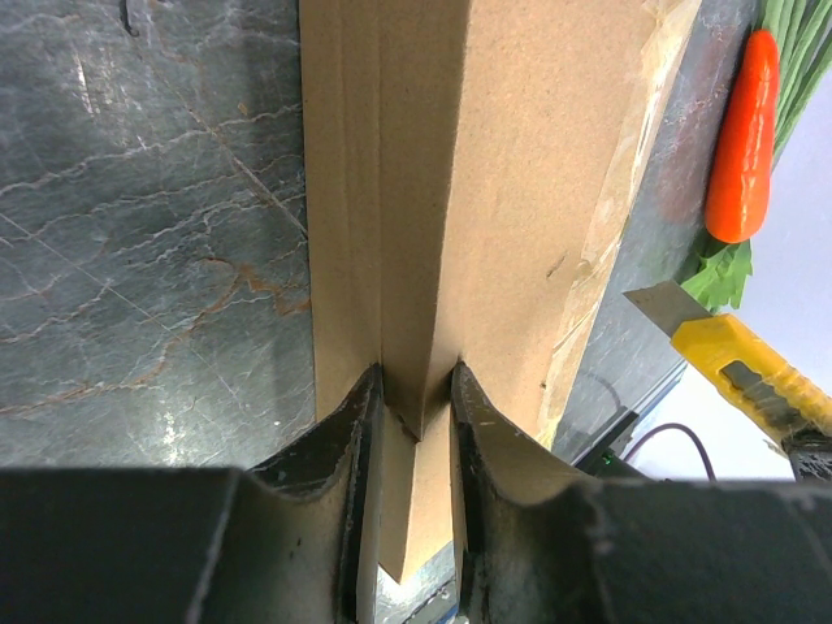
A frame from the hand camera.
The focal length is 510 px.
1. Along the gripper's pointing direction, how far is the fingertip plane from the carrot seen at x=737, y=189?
approx. 232 mm
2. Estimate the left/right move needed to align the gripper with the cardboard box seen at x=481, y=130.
13 mm to the right
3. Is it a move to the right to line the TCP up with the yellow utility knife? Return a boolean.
true
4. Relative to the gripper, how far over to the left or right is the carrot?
239 mm to the right
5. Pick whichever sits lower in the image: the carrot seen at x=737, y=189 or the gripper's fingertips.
the gripper's fingertips
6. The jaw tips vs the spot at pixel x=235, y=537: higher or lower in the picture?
higher
